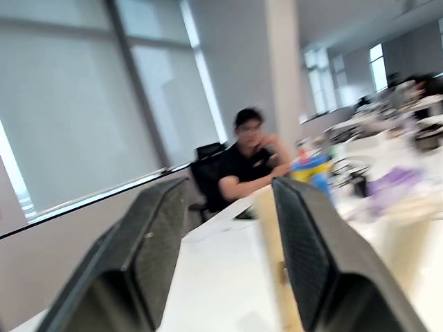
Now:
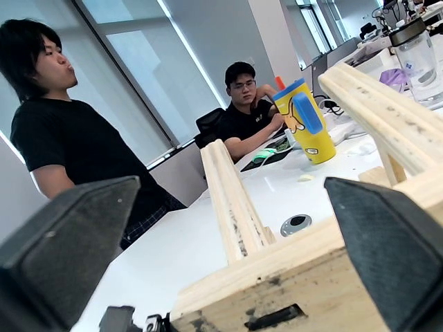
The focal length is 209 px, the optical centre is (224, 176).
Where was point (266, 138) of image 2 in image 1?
[261, 187]
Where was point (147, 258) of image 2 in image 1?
hidden
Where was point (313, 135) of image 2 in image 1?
hidden
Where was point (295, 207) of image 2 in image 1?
hidden
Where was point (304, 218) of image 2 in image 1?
hidden
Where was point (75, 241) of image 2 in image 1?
on the gripper
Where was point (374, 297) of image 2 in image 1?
on the gripper
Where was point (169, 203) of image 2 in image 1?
hidden
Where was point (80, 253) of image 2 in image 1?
on the gripper
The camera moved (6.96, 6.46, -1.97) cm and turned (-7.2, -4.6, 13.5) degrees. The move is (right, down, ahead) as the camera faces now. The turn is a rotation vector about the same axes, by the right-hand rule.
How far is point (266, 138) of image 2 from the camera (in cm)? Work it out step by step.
Match in image 1: (261, 187)
Lens distortion: small
Corrected for the turn = (261, 187) rotated by (7.2, 4.6, -13.5) degrees = (277, 150)
Disparity in y = 150 - 138 = 12 px
Pixels from centre = 150 - 176 = -26 px
Depth = (focal length * move down - pixels from centre * move ahead) / disparity = (209 * 6.46 - (-26) * (-1.97)) / 12 = (1350.14 - 51.22) / 12 = 1298.92 / 12 = 108.2 cm
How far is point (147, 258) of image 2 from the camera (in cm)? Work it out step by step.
Match in image 1: hidden, so can't triangulate
Depth ~ 62.9 cm
